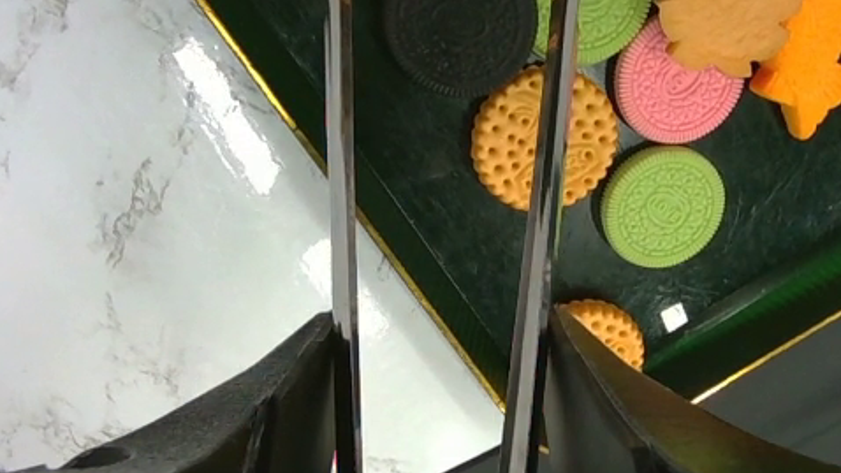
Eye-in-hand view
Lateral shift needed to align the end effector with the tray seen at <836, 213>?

15.2 cm right

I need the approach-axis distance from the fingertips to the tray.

9.5 cm

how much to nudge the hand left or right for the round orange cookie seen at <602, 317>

5.9 cm right

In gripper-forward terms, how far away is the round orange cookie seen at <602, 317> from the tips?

5.8 cm

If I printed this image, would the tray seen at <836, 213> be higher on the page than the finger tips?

yes

